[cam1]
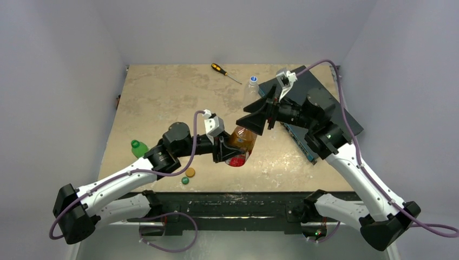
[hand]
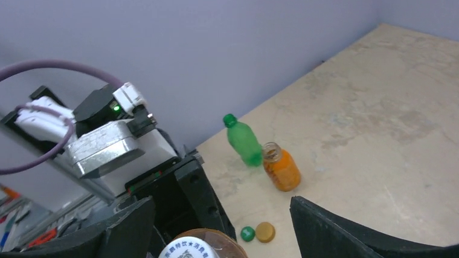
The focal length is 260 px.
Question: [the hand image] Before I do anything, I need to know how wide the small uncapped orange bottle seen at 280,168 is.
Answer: Around 5.9 centimetres across.

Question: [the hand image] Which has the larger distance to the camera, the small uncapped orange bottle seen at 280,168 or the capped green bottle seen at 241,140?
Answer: The capped green bottle is more distant.

